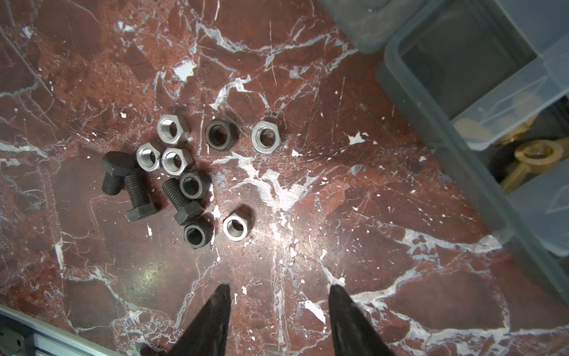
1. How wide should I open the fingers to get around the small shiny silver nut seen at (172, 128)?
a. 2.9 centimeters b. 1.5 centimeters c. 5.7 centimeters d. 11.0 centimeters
a. 2.9 centimeters
